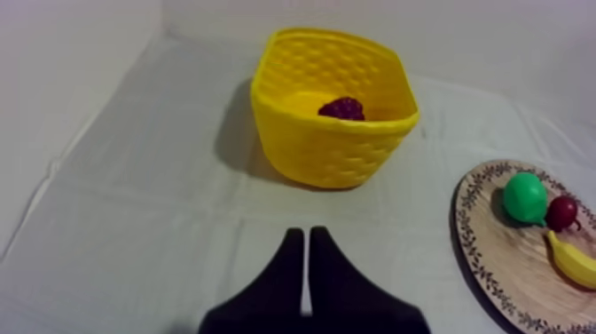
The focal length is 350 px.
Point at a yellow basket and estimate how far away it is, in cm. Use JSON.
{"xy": [333, 151], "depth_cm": 36.5}
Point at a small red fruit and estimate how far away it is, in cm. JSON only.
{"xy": [562, 213], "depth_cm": 39.3}
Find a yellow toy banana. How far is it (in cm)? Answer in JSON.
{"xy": [572, 259], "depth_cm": 33.9}
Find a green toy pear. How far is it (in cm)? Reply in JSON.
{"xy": [525, 195], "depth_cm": 38.5}
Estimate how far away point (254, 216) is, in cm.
38.3
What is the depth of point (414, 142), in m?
0.514
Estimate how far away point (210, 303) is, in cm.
30.4
